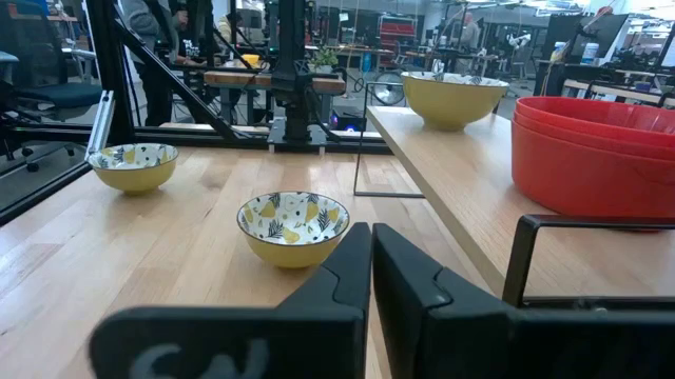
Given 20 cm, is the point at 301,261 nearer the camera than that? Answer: no
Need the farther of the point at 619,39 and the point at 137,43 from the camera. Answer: point at 619,39
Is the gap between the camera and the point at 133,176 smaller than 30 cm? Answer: no
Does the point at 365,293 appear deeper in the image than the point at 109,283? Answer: no
